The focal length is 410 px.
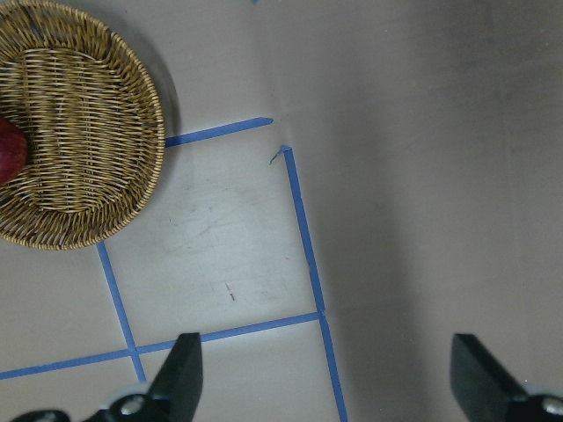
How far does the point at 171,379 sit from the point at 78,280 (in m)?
0.421

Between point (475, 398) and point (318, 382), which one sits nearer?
point (475, 398)

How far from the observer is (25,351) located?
0.493 meters

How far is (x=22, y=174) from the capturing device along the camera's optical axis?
0.440m

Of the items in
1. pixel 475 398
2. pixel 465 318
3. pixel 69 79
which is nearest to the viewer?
pixel 475 398

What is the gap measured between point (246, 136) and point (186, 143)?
0.065 metres

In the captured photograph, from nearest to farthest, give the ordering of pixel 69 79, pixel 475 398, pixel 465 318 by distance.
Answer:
1. pixel 475 398
2. pixel 69 79
3. pixel 465 318

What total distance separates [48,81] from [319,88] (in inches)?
11.07

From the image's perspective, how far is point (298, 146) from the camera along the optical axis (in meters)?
0.441

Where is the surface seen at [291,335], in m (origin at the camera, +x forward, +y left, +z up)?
(0.484, -0.003, -0.148)

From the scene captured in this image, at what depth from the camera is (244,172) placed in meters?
0.447

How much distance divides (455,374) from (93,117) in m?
0.424

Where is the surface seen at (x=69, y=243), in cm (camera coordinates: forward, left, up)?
(42.7, 22.8, -3.4)

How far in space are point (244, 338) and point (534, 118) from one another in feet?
1.326

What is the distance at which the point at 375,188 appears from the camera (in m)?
0.449

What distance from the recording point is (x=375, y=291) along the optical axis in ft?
1.551

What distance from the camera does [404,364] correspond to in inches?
19.32

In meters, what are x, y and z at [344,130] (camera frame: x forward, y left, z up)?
(0.437, -0.059, 0.085)

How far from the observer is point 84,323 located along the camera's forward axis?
0.484 meters

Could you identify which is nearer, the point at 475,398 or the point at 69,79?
the point at 475,398

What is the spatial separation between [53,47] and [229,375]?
41.0cm

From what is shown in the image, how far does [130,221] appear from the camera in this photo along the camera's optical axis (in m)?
0.418

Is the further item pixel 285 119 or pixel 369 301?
pixel 369 301
